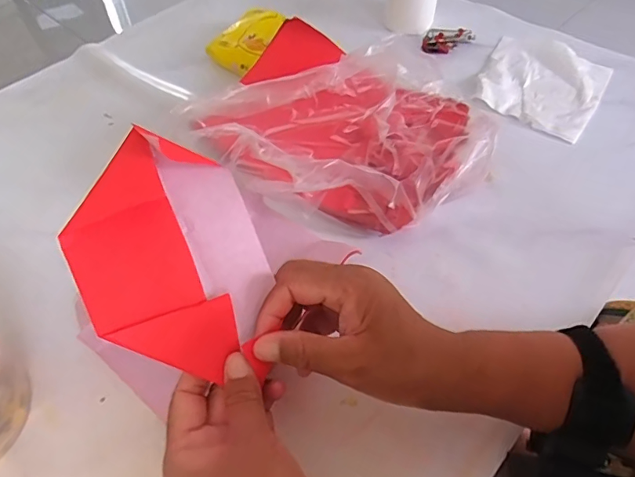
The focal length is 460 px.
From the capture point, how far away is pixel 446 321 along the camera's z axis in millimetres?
389

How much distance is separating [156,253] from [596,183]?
0.41 m

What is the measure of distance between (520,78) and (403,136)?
18.6cm

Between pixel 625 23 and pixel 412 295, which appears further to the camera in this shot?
pixel 625 23

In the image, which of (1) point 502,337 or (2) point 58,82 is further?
(2) point 58,82

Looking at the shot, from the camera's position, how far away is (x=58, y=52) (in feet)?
5.68

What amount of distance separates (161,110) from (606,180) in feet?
1.60

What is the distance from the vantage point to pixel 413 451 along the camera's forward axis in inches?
11.95

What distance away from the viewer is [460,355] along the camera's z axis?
267 mm

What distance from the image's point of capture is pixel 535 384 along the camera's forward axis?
263 mm

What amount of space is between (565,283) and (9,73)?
1.92 metres

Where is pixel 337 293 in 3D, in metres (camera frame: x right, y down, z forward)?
(0.012, 0.032, 0.268)

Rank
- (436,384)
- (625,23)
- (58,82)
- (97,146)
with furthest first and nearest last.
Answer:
(625,23)
(58,82)
(97,146)
(436,384)

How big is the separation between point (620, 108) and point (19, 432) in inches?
24.73

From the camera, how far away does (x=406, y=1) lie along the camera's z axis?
593 mm

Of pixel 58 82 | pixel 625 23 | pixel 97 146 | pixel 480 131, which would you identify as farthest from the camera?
pixel 625 23

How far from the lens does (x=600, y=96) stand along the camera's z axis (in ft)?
1.64

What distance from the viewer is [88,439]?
0.33 meters

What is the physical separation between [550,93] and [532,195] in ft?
0.50

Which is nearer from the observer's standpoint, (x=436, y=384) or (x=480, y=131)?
(x=436, y=384)

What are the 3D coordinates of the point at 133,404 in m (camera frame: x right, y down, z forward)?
(-0.137, 0.123, 0.341)

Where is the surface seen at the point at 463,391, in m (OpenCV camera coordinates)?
(0.084, 0.088, 0.263)

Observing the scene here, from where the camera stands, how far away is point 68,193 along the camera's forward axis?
0.46m
